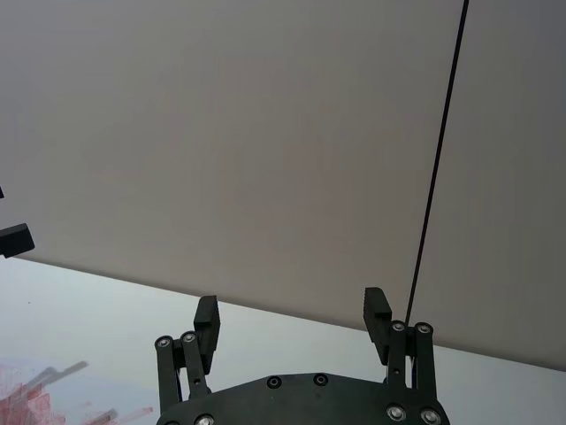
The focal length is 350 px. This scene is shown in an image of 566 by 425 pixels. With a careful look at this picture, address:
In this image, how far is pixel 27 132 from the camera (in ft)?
1.685

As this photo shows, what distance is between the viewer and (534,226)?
343 millimetres

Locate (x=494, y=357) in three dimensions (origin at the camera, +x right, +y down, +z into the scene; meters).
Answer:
(0.252, 0.171, 0.408)

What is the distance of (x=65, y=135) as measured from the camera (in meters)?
0.493

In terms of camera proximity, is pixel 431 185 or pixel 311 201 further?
pixel 311 201

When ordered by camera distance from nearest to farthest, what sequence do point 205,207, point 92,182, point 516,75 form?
point 516,75 → point 205,207 → point 92,182

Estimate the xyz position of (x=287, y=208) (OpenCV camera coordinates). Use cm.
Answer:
(0.7, -0.5, 42.4)

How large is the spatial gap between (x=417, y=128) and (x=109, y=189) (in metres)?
0.423

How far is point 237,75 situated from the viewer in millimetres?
380

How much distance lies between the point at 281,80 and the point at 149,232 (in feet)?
0.970

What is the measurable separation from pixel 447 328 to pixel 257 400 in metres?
0.391

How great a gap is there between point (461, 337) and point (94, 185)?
539mm

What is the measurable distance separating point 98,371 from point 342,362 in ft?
0.895

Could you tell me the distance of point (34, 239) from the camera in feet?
1.985

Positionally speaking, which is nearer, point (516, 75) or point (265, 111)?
point (516, 75)

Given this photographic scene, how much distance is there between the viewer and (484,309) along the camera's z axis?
1.291ft

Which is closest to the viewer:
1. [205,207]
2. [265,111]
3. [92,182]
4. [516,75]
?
[516,75]

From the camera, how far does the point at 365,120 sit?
1.167 ft

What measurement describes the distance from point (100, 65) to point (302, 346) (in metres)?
0.427

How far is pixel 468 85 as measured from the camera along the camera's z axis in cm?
31.5

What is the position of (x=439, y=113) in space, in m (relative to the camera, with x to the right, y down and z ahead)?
(0.151, -0.095, 0.331)

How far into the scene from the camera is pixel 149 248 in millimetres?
524
